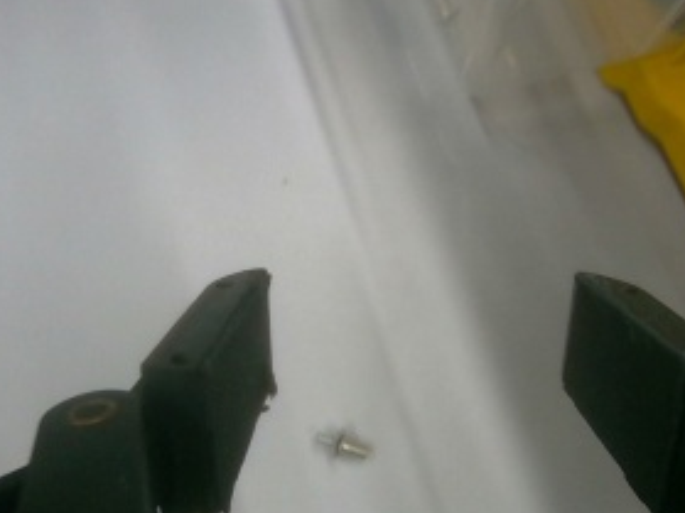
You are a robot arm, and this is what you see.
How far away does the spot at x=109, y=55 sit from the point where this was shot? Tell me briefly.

Somewhere near 204 millimeters.

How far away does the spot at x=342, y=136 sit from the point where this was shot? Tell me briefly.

Somewhere near 197 millimeters.

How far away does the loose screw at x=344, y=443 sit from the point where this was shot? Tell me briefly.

Somewhere near 163 millimeters.

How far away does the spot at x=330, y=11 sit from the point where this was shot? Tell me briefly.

Somewhere near 215 millimeters.

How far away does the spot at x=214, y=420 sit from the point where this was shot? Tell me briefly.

Somewhere near 70 millimeters.

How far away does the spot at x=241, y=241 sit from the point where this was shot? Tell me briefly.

Somewhere near 182 millimeters.

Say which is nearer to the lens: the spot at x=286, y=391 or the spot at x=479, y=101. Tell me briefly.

It's the spot at x=286, y=391.

